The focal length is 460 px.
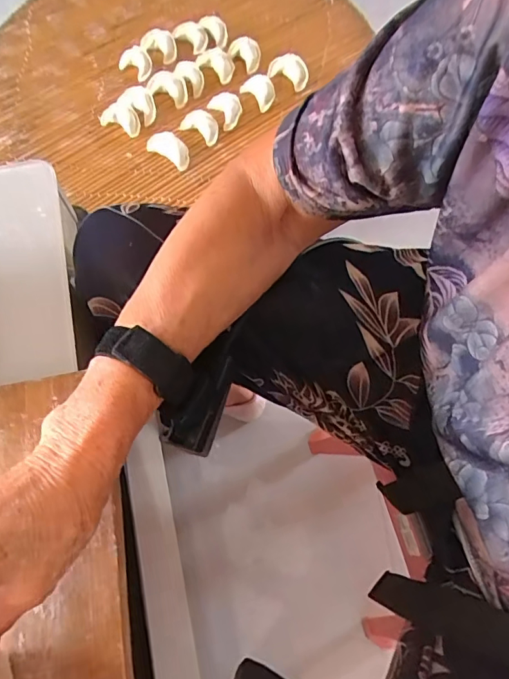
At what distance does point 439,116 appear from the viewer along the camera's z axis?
0.222 m

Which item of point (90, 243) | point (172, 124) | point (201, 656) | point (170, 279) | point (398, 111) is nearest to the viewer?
point (398, 111)

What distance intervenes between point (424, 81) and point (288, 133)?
0.093 metres

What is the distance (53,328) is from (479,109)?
0.370 m

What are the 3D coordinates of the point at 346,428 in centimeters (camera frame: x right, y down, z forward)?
(7.8, 7.4, 39.0)

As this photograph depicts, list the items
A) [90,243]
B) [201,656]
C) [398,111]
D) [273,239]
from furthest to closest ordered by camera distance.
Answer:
[201,656] > [90,243] > [273,239] > [398,111]

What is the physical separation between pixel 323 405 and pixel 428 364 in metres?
0.096

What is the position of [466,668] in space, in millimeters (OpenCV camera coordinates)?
(146, 227, 323)

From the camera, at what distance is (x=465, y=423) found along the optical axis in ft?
0.837

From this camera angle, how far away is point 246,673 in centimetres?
26.1

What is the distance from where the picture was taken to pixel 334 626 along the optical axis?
648 millimetres

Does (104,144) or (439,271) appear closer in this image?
(439,271)

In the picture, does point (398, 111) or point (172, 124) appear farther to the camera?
point (172, 124)

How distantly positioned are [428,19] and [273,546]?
657mm

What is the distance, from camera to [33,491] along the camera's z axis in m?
0.230

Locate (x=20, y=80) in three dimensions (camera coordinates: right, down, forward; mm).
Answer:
(-378, -417, 743)

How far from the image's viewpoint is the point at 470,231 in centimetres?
25.1

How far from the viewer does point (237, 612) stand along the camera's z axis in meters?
0.637

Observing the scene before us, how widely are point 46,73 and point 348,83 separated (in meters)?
0.708

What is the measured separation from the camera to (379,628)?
63.9 centimetres

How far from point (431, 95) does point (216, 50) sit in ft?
1.940

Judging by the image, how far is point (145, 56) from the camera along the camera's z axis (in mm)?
727
